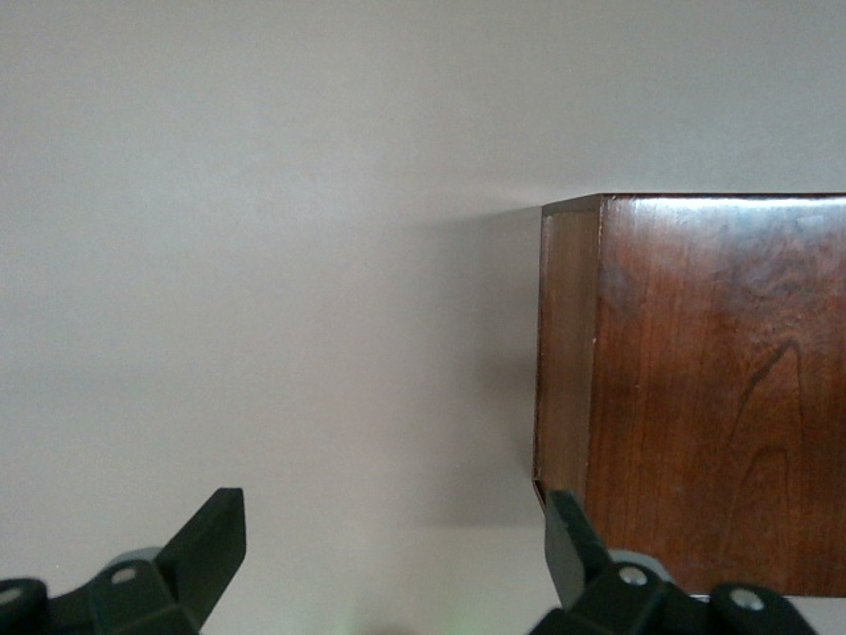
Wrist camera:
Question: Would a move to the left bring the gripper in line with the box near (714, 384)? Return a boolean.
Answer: False

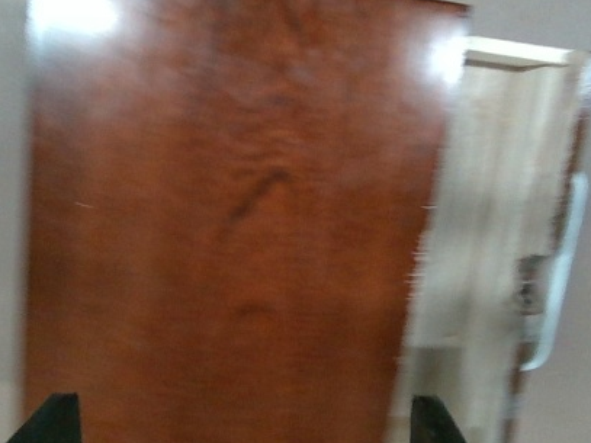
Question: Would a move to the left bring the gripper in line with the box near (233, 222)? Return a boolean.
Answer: True

